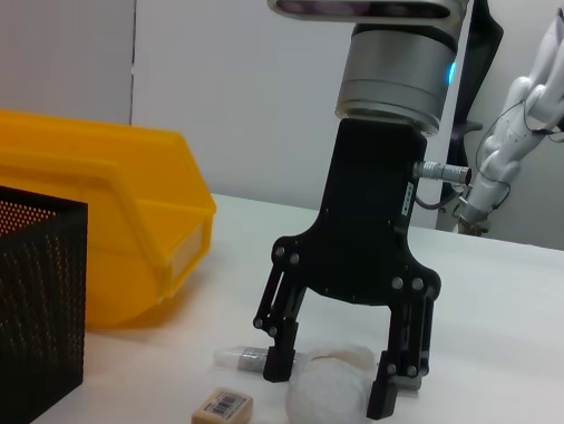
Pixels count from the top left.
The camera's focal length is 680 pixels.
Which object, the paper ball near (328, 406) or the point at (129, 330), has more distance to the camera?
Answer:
the point at (129, 330)
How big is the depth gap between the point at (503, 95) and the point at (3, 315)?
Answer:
2.32 m
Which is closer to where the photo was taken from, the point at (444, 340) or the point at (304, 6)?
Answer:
the point at (304, 6)
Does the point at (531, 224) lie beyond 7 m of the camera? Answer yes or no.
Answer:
no
